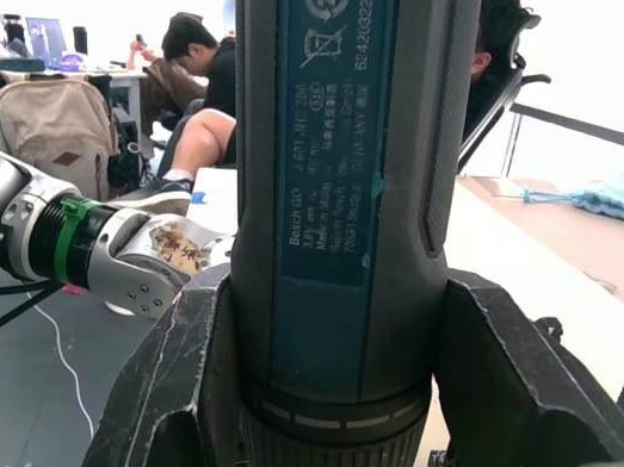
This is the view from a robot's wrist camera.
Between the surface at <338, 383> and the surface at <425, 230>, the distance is 2.9cm.
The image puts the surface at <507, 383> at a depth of 6.2cm.
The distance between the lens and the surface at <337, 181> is 6.6cm.
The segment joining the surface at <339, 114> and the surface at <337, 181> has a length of 0.9cm.
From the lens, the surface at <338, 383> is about 7.7cm away.
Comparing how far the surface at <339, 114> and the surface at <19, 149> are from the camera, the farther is the surface at <19, 149>.
